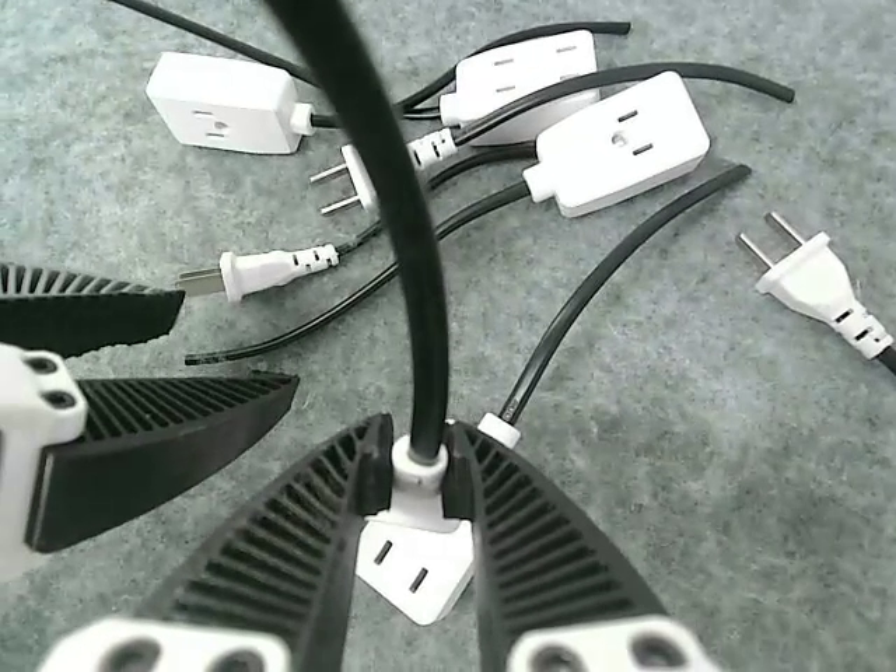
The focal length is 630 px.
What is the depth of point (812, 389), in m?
0.191
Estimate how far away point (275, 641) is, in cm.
7.3
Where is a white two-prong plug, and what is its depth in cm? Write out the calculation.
Position in the image: (809, 280)
Endpoints: (801, 312), (836, 255)
Apparent span = √((836 - 801)² + (312 - 255)²) = 67 px
True span ≈ 1.9 cm
Distance = focal length · true span / apparent span = 630 · 1.9 / 67 = 17.9 cm
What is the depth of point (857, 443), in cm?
18.4
